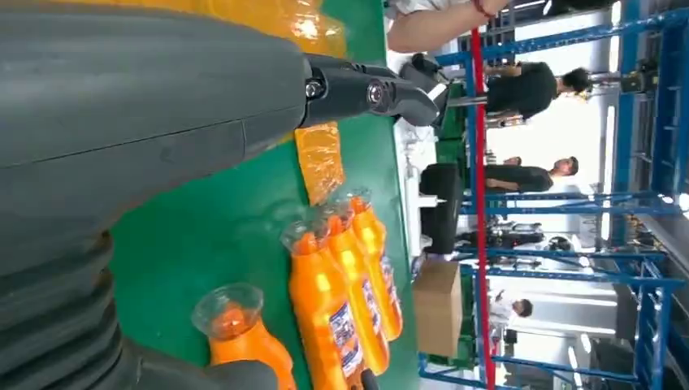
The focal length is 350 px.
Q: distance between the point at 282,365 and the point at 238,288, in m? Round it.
roughly 0.09 meters
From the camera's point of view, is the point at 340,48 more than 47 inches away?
no
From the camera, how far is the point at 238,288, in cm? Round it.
roughly 36 centimeters
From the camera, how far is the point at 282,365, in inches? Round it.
roughly 14 inches
